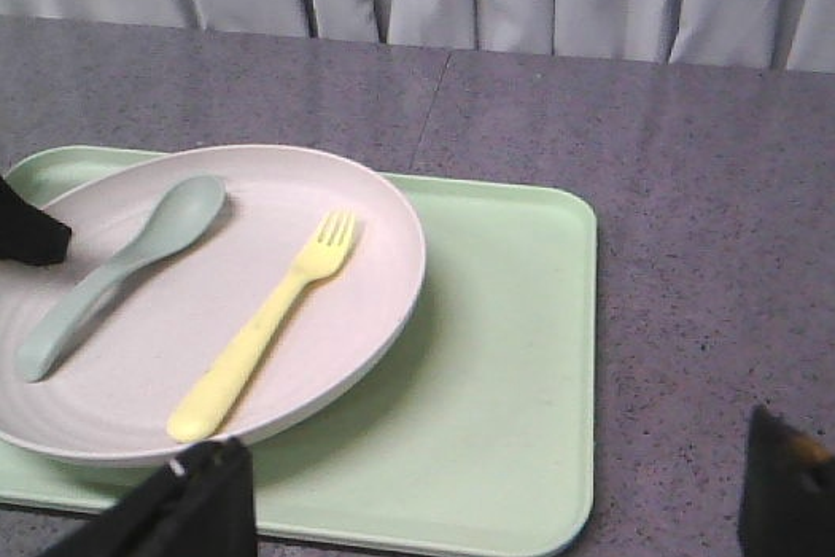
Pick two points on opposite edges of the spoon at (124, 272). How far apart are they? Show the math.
True size ≈ 16.0 cm
Endpoints: (21, 378), (218, 178)
Size in pixels = √((218 - 21)² + (378 - 178)²) = 281 px
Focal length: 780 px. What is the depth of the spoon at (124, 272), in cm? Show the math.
Depth = focal length · true size / size in pixels = 780 · 16.0 / 281 = 44.4 cm
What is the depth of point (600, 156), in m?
0.567
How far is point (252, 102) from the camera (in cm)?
62.2
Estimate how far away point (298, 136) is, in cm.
58.4
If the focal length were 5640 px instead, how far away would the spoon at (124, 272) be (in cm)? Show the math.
Depth = focal length · true size / size in pixels = 5640 · 16.0 / 281 = 321.1 cm
